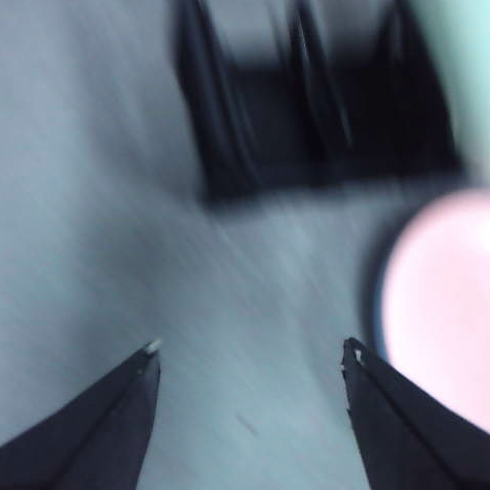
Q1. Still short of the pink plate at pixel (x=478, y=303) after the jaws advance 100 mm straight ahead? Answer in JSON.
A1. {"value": true}

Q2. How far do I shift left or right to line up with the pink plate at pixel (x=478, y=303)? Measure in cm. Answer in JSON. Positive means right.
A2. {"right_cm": 16.1}

